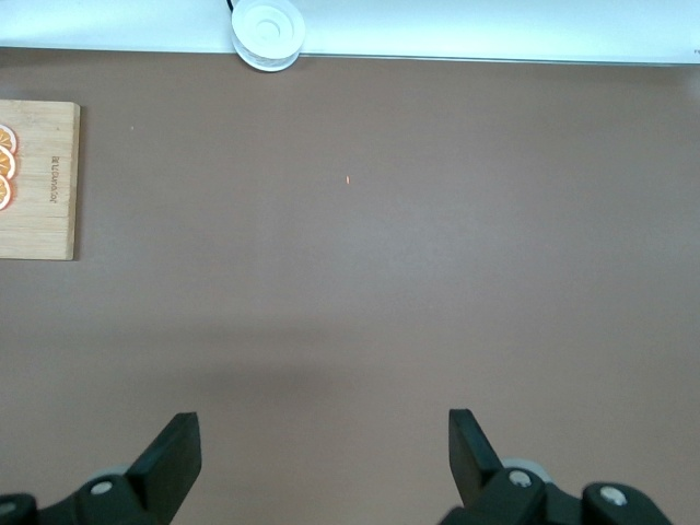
**What distance is point (535, 96) from the camera at? A rough figure will do. Tell me briefly.**
Close to 65 cm.

**How much distance lies between point (516, 445) and point (343, 128), point to point? A rough figure will do. Answer in a sentence.**
It's about 55 cm.

**If I'm looking through this camera, how far away is point (343, 128)? A rough figure will do. Tell me briefly.**
Approximately 64 cm.

